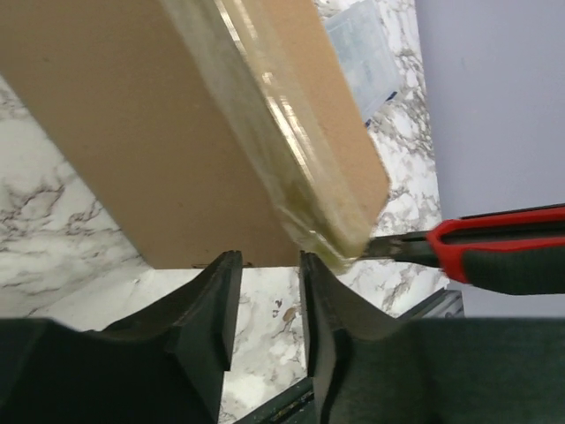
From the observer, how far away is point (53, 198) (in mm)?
232

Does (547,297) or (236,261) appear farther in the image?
(547,297)

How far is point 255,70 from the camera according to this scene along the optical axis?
0.392 ft

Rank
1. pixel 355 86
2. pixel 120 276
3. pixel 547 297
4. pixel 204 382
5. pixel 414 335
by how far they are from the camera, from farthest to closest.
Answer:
pixel 547 297 → pixel 355 86 → pixel 120 276 → pixel 204 382 → pixel 414 335

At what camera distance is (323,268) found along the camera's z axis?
0.12m

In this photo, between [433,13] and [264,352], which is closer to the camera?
[264,352]

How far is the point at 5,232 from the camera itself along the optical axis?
21.2 centimetres

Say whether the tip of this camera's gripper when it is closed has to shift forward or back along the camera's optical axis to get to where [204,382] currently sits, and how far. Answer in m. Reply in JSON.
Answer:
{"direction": "back", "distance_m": 0.054}

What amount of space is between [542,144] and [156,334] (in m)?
0.79

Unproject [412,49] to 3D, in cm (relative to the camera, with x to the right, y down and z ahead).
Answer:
(26.7, -34.9, 71.9)

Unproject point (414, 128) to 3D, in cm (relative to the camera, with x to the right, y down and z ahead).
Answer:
(25.7, -17.5, 68.6)

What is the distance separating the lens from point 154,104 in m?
0.16

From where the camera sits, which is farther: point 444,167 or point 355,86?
point 444,167

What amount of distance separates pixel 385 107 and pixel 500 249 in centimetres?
54.6

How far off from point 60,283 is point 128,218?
0.06 m

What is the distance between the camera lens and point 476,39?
2.299 ft

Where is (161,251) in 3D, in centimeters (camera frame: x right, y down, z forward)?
(-8.9, 2.5, 24.9)

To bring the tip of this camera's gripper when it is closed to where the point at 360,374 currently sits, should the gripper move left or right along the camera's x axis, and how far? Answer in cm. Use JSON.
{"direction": "right", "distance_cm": 1.8}

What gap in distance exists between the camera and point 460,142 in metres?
0.73

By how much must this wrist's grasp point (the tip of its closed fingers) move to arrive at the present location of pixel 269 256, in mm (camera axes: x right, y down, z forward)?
(-1, 2, 30)

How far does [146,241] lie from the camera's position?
251mm

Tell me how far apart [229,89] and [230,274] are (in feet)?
0.23

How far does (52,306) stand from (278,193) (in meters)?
0.18

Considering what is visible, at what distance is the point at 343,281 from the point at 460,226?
350mm

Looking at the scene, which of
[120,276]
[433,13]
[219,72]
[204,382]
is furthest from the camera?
[433,13]

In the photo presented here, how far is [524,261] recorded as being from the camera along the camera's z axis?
103 millimetres

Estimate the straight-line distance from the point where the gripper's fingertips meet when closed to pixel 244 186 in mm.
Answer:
36
